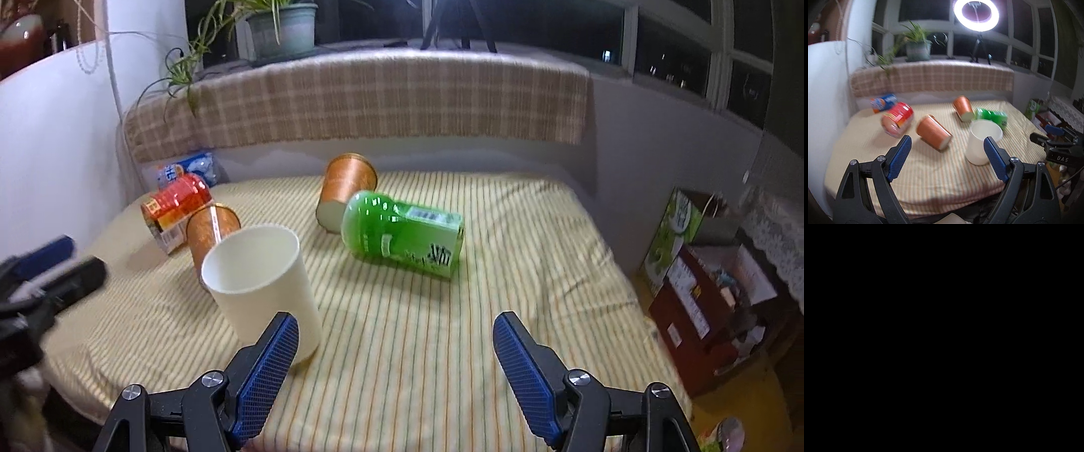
- Is the red can seen at (898, 118) in front of the green bottle seen at (992, 117), as seen from the camera? True or false?
- True.
- Is the spot at (1030, 102) in front of the blue packet seen at (884, 102), as seen from the camera? True or false?
- False.
- Is the spot at (957, 52) in front of the spot at (1005, 146), as seen from the camera? True or false?
- False.
- Is the spot at (1016, 155) in front of the spot at (883, 138), as seen from the camera? True or false?
- True.
- Is the spot at (1013, 95) in front of the spot at (876, 154), as seen from the camera? True or false?
- False.
- Please compute the straight-line distance between the blue packet seen at (884, 102) and the red can seen at (898, 118). Give it in inches. No need to be exact.
- 8 in.
